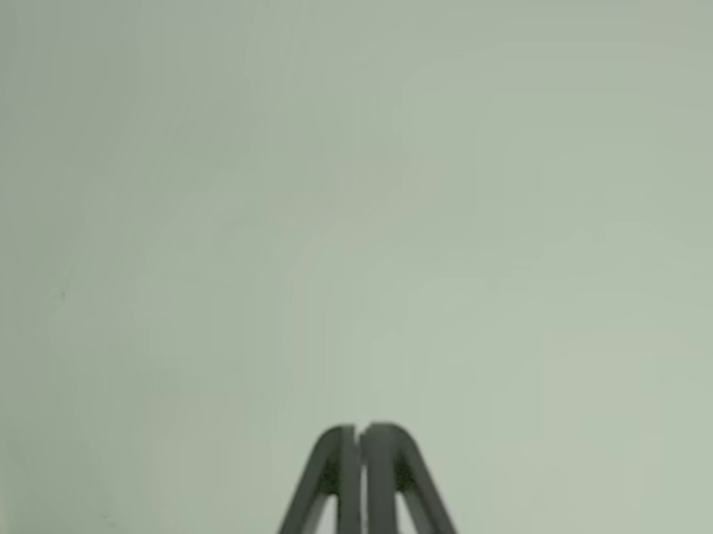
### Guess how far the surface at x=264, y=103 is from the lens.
667 mm

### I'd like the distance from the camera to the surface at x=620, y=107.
662 mm

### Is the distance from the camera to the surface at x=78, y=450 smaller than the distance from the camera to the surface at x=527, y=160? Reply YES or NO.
NO

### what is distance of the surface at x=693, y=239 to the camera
695 mm

